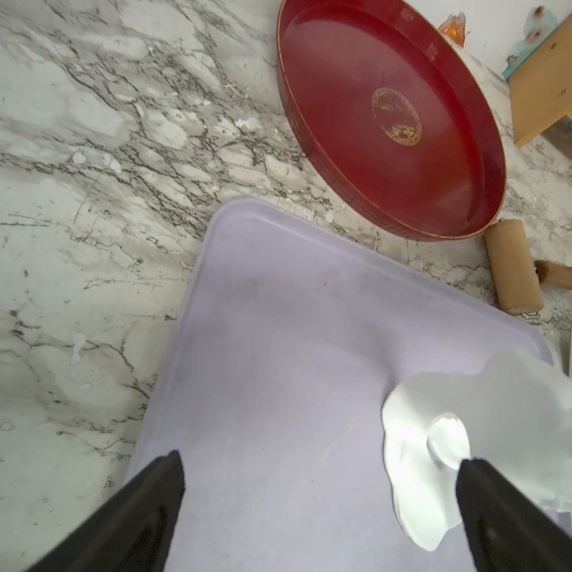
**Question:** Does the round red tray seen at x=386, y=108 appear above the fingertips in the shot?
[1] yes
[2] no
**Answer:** 1

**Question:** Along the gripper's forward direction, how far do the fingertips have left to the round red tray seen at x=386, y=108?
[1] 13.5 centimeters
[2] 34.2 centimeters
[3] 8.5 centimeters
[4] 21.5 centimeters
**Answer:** 2

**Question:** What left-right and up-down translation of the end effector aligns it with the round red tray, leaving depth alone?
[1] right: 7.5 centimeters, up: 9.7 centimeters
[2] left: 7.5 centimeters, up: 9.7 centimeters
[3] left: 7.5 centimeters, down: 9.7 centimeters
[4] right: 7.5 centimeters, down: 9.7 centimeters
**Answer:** 1

